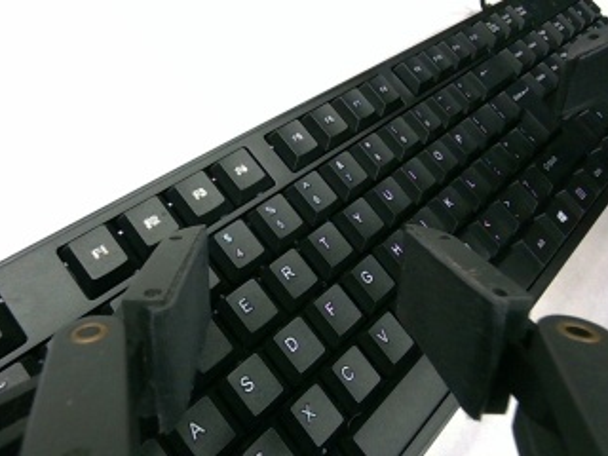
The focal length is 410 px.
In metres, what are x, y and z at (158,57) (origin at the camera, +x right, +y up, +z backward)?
(-0.068, 0.079, -0.186)

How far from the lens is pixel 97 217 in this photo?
0.412 ft

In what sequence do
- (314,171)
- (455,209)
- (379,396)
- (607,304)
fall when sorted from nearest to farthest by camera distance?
1. (379,396)
2. (314,171)
3. (455,209)
4. (607,304)

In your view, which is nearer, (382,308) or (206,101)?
(382,308)

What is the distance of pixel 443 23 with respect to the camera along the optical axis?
0.909 ft

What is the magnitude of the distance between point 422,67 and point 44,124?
17.4 centimetres

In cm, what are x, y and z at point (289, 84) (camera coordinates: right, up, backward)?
(-0.7, 7.2, -20.8)

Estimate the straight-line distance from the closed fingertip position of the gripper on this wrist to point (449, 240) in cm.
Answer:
3.7

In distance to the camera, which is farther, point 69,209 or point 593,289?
point 593,289

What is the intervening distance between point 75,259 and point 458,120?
0.18m

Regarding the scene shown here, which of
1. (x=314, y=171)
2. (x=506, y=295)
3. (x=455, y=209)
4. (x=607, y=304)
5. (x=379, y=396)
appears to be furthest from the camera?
(x=607, y=304)

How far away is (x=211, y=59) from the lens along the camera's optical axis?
0.645 feet

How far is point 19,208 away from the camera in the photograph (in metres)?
0.14

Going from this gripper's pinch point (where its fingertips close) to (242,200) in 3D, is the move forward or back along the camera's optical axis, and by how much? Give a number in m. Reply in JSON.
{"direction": "forward", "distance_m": 0.032}

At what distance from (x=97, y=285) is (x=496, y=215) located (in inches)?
6.43

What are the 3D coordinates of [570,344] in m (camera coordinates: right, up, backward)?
(0.040, -0.018, -0.065)

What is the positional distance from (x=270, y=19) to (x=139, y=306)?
20.2 centimetres

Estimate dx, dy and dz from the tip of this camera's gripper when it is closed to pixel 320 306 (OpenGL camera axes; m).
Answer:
(0.005, -0.019, -0.026)

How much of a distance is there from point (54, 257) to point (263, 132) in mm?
88

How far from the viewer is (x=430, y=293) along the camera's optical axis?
9.2cm

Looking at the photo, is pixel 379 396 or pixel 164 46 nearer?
pixel 379 396

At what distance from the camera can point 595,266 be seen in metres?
0.23

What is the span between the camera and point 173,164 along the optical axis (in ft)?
0.55

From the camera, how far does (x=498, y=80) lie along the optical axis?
0.23 meters

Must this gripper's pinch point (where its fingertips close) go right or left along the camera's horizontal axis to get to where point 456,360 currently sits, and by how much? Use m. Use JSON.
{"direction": "right", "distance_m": 0.029}

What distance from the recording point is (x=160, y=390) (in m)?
0.07

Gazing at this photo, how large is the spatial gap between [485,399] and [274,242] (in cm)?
8.4
